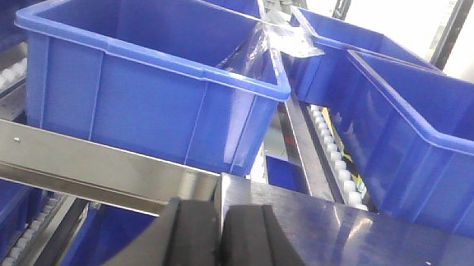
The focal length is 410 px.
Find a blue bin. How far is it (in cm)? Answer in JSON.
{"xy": [124, 76], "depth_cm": 52.8}
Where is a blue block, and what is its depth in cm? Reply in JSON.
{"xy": [411, 124], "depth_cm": 58.2}
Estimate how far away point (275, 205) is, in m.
0.532
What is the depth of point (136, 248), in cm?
9.0
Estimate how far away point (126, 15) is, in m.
0.869
